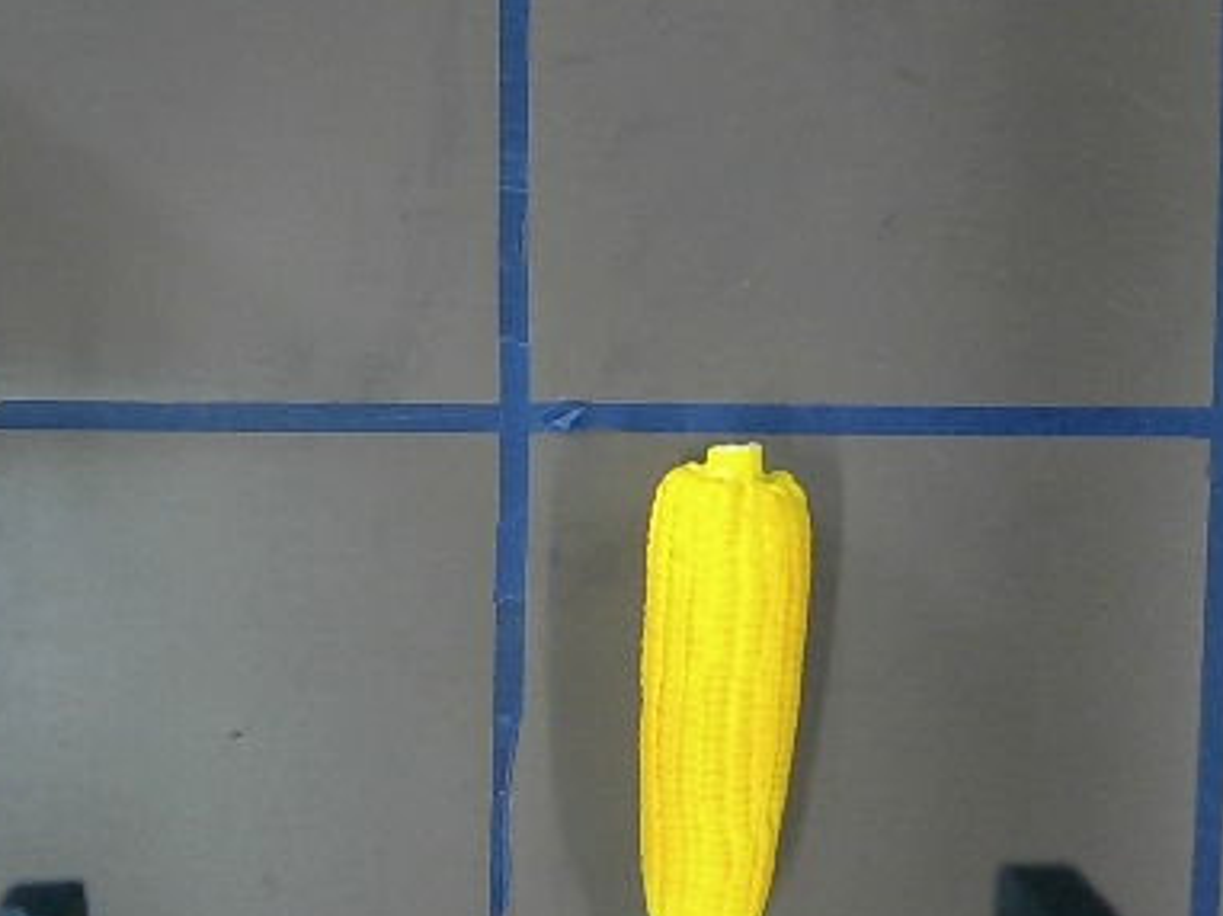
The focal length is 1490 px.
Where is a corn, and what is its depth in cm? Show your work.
Location: (731, 536)
Endpoints: (641, 730), (791, 738)
Size in the image = sqrt((791 - 641)^2 + (738 - 730)^2) = 150 px
Actual size: about 4.7 cm
Distance from the camera = focal length * actual size / size in the image = 1490 * 4.7 / 150 = 46.7 cm
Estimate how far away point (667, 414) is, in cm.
49.8
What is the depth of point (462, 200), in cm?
49.6
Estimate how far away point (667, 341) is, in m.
0.497
